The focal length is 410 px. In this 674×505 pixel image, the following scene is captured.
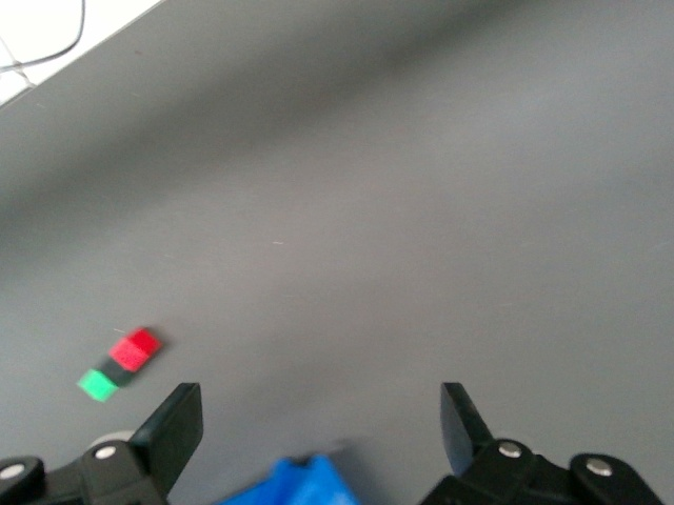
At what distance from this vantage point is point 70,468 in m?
0.106

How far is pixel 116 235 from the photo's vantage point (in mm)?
527

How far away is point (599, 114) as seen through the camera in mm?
448

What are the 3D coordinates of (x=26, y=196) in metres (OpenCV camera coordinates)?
(-0.408, -0.076, 0.526)

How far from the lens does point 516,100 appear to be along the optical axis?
453mm

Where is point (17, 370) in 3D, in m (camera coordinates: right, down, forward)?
(-0.460, 0.167, 0.576)

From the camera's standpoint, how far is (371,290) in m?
0.512

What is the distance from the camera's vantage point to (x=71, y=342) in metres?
0.562

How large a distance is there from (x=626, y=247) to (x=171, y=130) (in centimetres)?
56.0

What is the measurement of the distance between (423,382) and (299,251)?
23.4 centimetres

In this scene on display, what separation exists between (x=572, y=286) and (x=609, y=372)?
0.125 m

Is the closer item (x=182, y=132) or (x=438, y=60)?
(x=438, y=60)

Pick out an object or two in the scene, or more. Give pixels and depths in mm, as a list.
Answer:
- red cube (135,348): 524 mm

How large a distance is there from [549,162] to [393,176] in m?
0.178

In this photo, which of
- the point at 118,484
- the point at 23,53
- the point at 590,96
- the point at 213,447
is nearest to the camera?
the point at 118,484

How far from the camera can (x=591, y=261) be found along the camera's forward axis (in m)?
0.482

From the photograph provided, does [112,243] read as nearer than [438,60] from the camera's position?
No

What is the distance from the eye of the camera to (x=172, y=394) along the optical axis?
0.139 meters
